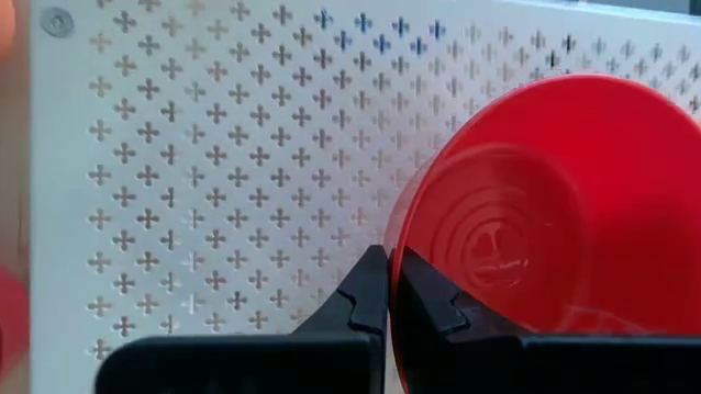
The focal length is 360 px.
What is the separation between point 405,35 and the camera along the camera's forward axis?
0.142m

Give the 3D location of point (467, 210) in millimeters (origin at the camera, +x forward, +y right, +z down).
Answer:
(144, 47, 5)

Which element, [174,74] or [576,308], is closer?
[174,74]

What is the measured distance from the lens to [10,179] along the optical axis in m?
0.127

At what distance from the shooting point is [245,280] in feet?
0.443

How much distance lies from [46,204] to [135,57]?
0.196 ft

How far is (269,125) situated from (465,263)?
3.75 inches

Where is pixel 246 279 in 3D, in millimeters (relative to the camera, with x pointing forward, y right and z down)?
(135, -39, 31)

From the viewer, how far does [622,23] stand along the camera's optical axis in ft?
0.523

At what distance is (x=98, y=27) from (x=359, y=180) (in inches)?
4.21

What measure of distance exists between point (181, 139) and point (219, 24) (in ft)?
0.146

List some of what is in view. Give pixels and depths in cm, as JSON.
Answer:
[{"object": "red mini bowl", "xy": [540, 209], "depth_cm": 14.8}]

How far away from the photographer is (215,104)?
0.132m

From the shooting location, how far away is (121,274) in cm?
12.8

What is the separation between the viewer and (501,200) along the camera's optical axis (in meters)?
0.145

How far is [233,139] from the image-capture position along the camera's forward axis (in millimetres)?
133

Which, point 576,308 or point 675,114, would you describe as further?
point 576,308

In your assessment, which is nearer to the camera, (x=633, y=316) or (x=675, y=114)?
(x=675, y=114)
